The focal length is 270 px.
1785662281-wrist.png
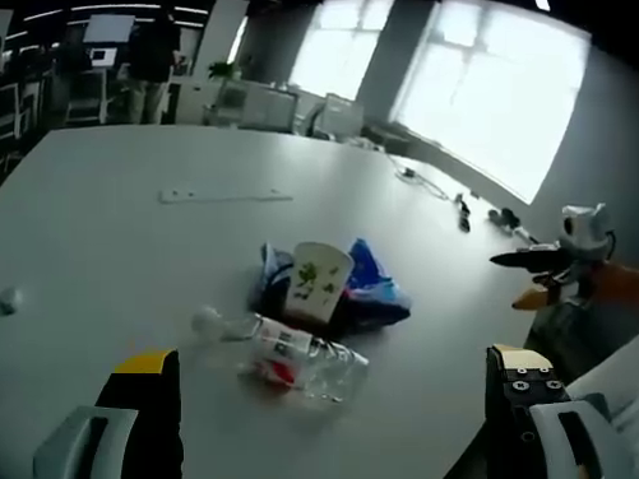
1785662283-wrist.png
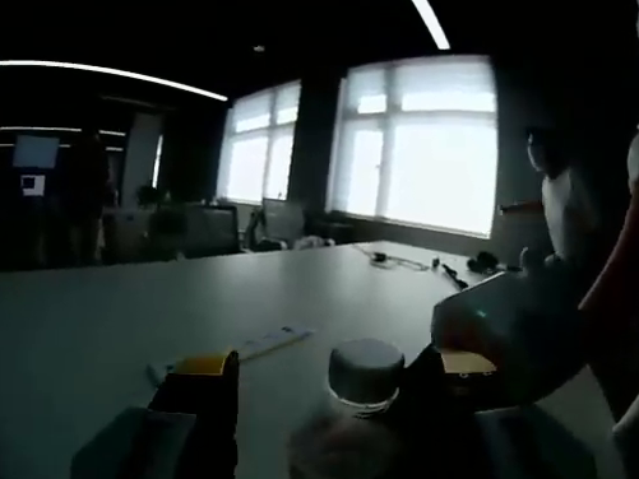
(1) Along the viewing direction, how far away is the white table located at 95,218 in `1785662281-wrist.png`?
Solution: Approximately 33.5 cm
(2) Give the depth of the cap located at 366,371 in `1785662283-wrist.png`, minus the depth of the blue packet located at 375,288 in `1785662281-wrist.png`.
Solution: -24.5 cm
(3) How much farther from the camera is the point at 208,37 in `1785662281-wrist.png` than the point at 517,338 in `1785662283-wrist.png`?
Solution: 384.5 cm
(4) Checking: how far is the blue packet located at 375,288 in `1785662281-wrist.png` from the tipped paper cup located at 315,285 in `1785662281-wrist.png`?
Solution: Approximately 9.1 cm
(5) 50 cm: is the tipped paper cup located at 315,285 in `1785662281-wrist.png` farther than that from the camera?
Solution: No
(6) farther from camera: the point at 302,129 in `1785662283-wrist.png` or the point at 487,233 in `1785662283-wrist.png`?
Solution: The point at 302,129 in `1785662283-wrist.png`
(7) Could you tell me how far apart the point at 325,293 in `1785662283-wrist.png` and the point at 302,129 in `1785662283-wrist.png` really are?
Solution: Approximately 291.6 cm
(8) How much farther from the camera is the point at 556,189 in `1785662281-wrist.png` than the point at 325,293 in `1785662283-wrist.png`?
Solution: 75.8 cm
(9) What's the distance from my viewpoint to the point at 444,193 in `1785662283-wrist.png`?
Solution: Approximately 224.3 cm
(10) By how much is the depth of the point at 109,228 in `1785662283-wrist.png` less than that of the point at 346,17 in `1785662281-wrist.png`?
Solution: 91.2 cm
